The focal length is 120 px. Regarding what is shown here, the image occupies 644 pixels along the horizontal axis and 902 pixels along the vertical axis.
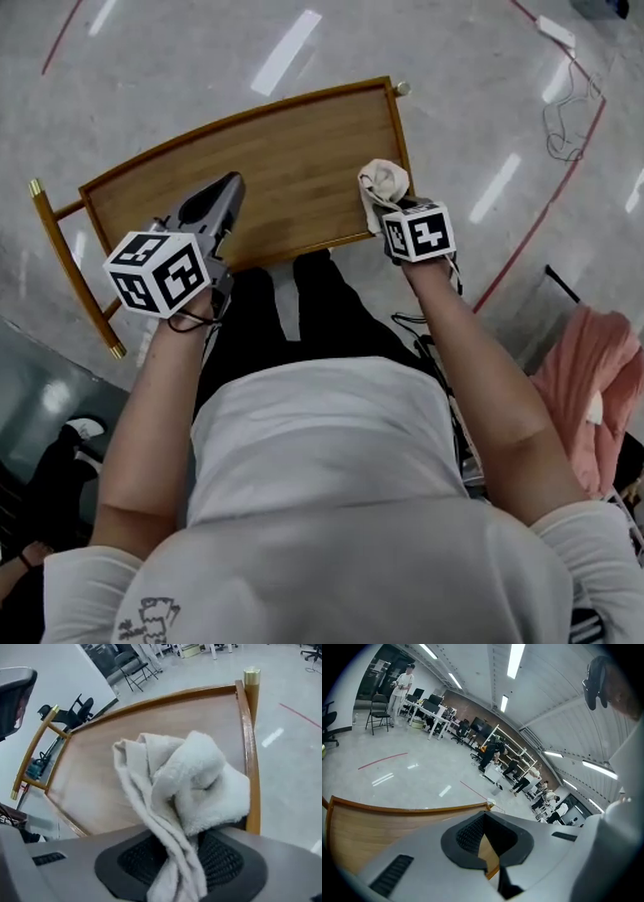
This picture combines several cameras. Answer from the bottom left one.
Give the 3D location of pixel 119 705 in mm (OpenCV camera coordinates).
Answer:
(-888, -1355, 2277)

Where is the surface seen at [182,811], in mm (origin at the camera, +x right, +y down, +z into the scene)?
(15, 29, 89)

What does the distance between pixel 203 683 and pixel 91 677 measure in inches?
87.64

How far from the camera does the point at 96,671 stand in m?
1.948

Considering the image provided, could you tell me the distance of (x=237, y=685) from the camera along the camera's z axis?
0.490 feet

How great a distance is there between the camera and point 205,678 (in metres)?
1.416

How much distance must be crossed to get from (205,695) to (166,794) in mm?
210

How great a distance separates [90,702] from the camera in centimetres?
185.4

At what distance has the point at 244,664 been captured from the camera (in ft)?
3.953

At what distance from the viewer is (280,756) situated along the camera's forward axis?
0.593 meters

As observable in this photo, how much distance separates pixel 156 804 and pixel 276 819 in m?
0.809

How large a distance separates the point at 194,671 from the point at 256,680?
2.298 m

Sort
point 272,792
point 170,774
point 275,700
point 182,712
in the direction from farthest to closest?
1. point 275,700
2. point 272,792
3. point 182,712
4. point 170,774

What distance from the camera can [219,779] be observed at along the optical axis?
0.084m

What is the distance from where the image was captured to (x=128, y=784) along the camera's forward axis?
0.096m

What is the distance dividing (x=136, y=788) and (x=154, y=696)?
2.068m

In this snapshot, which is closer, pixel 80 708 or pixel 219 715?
pixel 219 715

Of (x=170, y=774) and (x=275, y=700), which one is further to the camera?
(x=275, y=700)

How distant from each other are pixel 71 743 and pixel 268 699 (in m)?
1.586

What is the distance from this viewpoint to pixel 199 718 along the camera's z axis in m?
0.184

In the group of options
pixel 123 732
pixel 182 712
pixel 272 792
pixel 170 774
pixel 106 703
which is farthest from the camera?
pixel 106 703

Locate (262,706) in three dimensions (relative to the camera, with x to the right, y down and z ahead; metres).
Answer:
(0.938, -0.630, 0.808)

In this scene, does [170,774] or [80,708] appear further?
[80,708]
